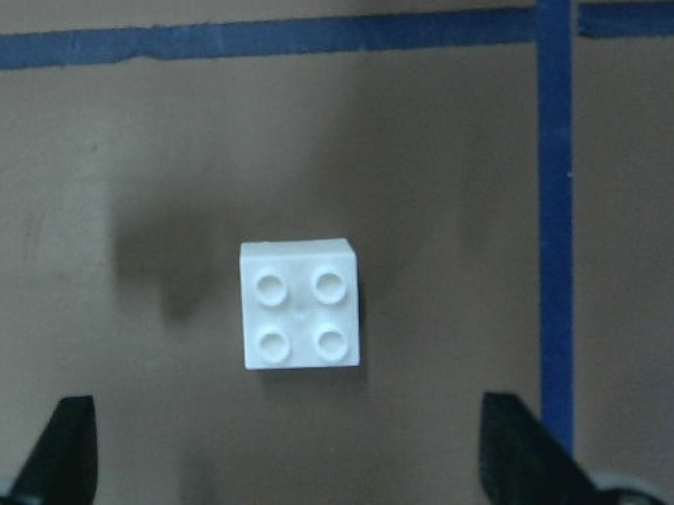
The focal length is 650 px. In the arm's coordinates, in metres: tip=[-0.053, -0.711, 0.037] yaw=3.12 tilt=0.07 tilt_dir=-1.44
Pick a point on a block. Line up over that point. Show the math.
Block: at (299, 286)
Going straight down, the gripper lands at: (287, 374)
Error right in the picture: about 0.003 m
Error up in the picture: about 0.025 m
Picture right, in the arm's axes = (cos(yaw), sin(yaw)) = (cos(3.12), sin(3.12)) = (-1.000, 0.022)
Picture up, in the arm's axes = (-sin(yaw), cos(yaw)) = (-0.022, -1.000)
Move = error right * picture right + error up * picture up = 0.003 * (-1.000, 0.022) + 0.025 * (-0.022, -1.000) = (-0.004, -0.025) m
Target = tip + move = (-0.053, -0.711) + (-0.004, -0.025) = (-0.057, -0.736) m
Length of the move = sqrt((-0.004)^2 + (-0.025)^2) = 0.025 m
Lined up before moving (within 0.02 m)? 0.025 >= 0.02, so no
